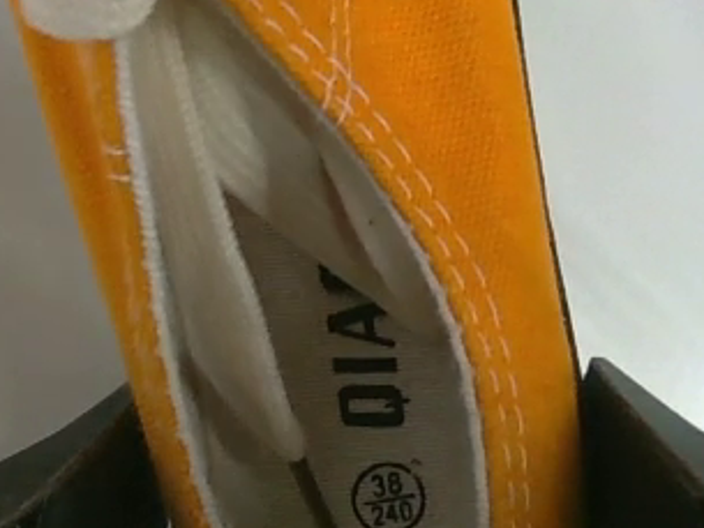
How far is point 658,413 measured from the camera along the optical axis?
0.12 meters

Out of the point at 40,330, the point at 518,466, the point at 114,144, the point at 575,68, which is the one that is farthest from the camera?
the point at 575,68

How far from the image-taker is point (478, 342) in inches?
4.12

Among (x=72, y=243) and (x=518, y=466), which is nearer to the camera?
(x=518, y=466)

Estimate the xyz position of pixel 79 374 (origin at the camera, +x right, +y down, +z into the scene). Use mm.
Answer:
(-45, 18, 150)

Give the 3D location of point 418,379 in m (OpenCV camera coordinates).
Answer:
(0.008, 0.014, 0.109)

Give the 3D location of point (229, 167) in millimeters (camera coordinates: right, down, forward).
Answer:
(-13, -10, 98)

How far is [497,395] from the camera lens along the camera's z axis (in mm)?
106

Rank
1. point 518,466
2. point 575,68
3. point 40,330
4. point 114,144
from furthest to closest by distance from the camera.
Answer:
point 575,68, point 40,330, point 518,466, point 114,144

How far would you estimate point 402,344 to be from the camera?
108mm

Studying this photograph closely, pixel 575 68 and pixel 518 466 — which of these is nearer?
pixel 518 466

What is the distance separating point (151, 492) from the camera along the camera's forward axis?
0.12 meters

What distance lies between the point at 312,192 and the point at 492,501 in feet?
0.14

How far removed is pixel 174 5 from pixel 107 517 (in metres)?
0.06

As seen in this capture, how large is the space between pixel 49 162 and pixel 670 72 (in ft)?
0.45

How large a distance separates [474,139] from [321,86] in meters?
0.02

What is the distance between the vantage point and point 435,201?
0.339 ft

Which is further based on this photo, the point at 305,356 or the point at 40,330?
the point at 40,330

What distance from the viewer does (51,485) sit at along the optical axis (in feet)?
0.31

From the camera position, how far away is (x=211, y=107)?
0.10 metres

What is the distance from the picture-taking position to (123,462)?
4.41 inches

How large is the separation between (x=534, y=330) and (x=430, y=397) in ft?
0.05
